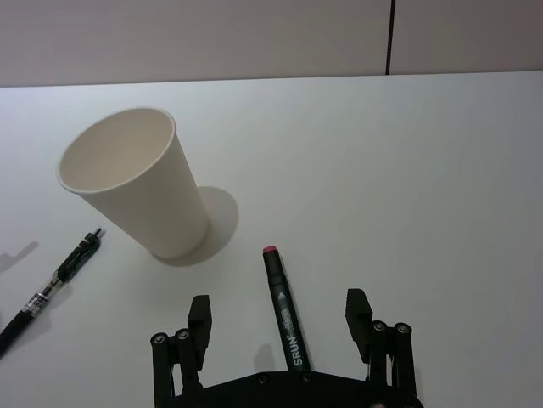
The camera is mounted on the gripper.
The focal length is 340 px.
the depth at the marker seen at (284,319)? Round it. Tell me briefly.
25 centimeters from the camera.

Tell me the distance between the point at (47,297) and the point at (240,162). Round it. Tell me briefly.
Roughly 23 centimeters in a straight line.

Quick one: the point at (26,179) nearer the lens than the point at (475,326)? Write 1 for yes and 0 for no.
0

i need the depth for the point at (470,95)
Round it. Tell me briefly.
The depth is 37 centimeters.

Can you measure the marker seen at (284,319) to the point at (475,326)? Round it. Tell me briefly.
Straight line: 14 centimeters.

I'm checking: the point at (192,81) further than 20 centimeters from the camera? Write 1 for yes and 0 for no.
1

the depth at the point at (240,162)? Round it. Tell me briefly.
Looks like 37 centimeters.

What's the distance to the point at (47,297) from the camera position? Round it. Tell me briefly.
Maybe 30 centimeters.

